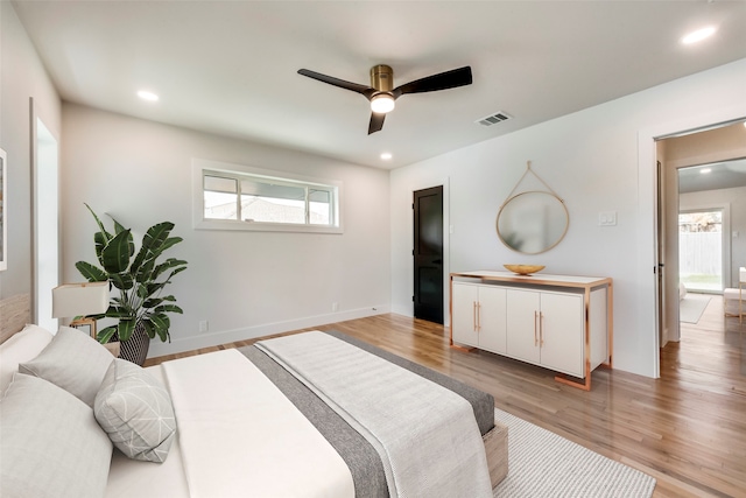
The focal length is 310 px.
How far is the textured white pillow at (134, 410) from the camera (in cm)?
104.5
